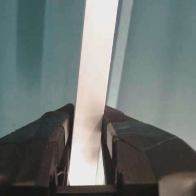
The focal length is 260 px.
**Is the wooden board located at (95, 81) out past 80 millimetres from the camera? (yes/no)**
Yes

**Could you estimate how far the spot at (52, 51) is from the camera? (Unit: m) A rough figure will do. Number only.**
0.32

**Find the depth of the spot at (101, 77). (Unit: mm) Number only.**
128

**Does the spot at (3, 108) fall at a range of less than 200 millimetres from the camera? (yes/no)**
No

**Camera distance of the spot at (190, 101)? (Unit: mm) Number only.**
317

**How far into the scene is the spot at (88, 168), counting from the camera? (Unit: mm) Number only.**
142

